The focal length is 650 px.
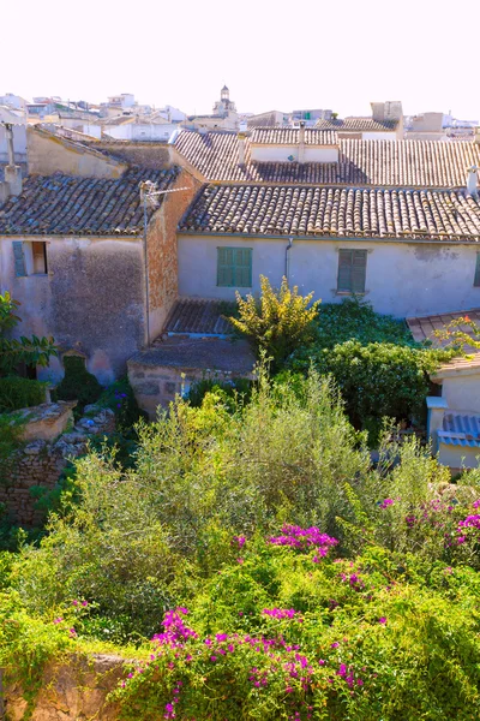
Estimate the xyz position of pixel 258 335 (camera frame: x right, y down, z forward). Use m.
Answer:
(0.39, -0.52, 13.68)

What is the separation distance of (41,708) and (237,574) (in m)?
2.11

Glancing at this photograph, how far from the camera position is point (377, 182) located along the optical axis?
28719mm

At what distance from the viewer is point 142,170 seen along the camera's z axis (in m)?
16.5

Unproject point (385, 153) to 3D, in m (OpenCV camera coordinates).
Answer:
(7.09, -10.07, 31.58)

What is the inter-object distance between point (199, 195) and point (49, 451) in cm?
885

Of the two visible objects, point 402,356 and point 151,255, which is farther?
point 151,255

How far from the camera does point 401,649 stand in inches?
207

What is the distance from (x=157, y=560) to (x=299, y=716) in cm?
236

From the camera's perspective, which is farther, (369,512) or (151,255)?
(151,255)

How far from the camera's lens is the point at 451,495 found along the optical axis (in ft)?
25.9

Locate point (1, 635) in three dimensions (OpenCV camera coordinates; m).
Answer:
(-2.14, 2.46, 5.82)

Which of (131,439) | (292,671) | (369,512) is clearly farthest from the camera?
(131,439)

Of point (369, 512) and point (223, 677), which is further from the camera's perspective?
point (369, 512)

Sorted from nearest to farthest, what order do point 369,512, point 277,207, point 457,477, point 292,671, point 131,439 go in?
point 292,671 → point 369,512 → point 457,477 → point 131,439 → point 277,207

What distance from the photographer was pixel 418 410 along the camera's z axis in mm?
12031

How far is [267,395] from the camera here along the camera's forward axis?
10.1m

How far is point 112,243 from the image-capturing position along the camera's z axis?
1431cm

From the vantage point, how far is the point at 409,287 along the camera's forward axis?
1609 cm

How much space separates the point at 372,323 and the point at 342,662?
10967mm

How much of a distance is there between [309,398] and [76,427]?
17.5 ft

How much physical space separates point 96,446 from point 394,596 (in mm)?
7692

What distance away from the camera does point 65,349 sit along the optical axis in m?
15.1
